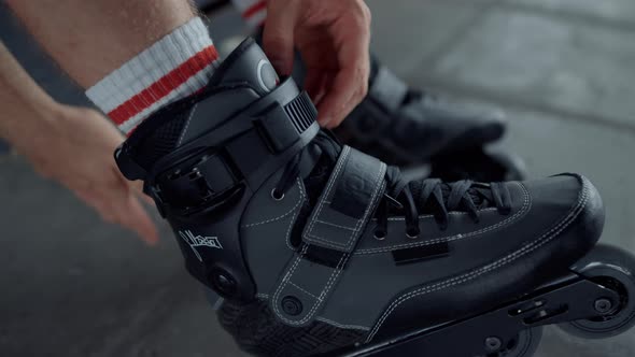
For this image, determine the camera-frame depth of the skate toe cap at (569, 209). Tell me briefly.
I'd say 27.8 inches.

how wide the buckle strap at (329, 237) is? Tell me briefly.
Best guess: 1.3 inches.

